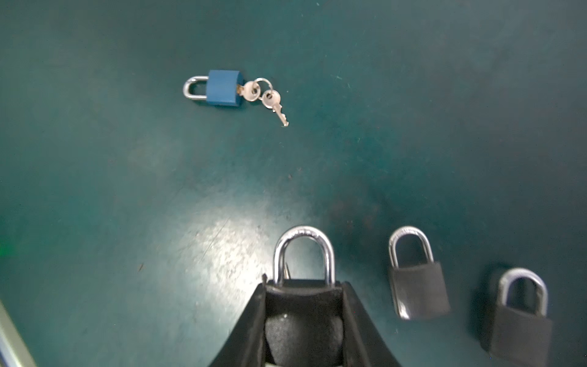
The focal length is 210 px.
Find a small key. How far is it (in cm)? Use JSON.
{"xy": [270, 98], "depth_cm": 16.2}
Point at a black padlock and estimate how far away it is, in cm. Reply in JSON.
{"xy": [419, 287], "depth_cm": 12.8}
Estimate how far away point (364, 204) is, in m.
0.15
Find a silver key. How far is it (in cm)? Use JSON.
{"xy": [249, 90], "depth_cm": 16.0}
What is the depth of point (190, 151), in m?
0.17
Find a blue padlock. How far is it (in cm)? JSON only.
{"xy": [223, 80], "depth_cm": 15.8}
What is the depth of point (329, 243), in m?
0.09
